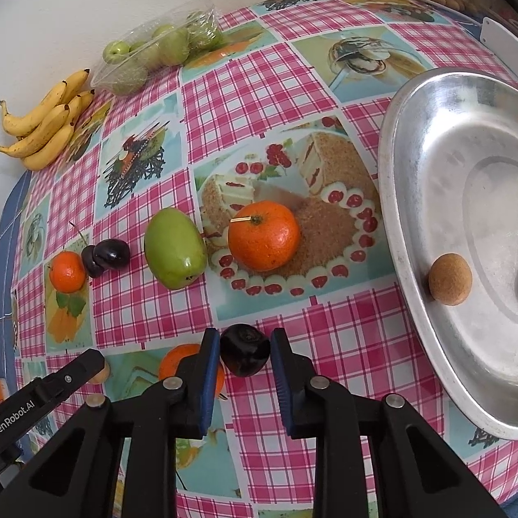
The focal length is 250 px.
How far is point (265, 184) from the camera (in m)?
0.154
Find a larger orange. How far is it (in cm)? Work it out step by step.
Pixel: (264, 235)
Opposite edges: (230, 252), (296, 220)
Apparent size = √((296 − 230)² + (252 − 220)²) = 73 px
Actual size ≈ 3.7 cm
Depth = focal length × actual size / apparent size = 250 × 3.7 / 73 = 12.7 cm
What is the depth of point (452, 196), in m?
0.105
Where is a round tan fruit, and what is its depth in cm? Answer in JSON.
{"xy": [450, 279], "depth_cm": 8.5}
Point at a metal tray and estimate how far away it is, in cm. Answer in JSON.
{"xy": [428, 112], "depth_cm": 10.2}
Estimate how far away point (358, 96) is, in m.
0.139
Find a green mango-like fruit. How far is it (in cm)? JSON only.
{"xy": [173, 249], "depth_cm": 13.4}
